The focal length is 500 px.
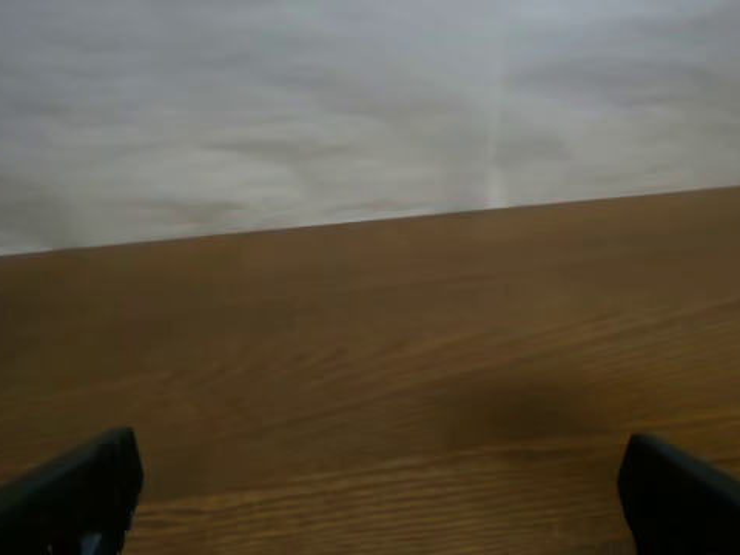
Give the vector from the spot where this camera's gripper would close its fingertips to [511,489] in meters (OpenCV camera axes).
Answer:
(0.082, 0.089, 0.195)

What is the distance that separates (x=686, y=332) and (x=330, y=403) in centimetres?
30.7

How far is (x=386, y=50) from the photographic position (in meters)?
0.56

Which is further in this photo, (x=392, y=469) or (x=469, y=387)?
(x=469, y=387)

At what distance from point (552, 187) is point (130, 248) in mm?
549

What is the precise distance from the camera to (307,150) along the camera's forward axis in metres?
0.60

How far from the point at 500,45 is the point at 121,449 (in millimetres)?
599

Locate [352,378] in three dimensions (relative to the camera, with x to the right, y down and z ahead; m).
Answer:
(-0.013, 0.078, 0.385)

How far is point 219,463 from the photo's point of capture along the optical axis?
1.039ft

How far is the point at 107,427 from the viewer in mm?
349

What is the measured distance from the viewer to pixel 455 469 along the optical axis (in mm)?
305

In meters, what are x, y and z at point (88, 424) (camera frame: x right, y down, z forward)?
(-0.198, 0.104, 0.351)

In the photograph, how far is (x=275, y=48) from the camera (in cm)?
54.0

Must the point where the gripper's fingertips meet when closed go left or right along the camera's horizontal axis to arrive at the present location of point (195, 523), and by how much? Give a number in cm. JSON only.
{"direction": "left", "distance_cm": 10.0}

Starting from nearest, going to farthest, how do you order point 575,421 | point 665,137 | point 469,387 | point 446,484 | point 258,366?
point 446,484 → point 575,421 → point 469,387 → point 258,366 → point 665,137

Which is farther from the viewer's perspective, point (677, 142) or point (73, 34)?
point (677, 142)

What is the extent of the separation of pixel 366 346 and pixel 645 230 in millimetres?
398

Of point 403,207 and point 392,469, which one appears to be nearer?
point 392,469

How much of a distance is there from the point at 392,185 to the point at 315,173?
0.10 meters

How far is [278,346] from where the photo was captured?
42.4cm

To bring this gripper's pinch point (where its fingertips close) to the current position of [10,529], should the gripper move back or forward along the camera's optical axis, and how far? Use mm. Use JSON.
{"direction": "back", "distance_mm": 28}

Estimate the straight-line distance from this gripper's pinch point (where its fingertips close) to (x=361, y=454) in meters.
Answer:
0.24

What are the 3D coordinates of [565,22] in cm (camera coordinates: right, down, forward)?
(22.5, -29.4, 57.0)

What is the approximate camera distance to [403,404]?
0.36 m

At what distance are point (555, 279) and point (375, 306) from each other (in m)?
0.19

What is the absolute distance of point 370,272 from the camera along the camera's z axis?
0.53 meters

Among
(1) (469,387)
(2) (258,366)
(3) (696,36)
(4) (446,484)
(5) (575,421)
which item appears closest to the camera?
(4) (446,484)
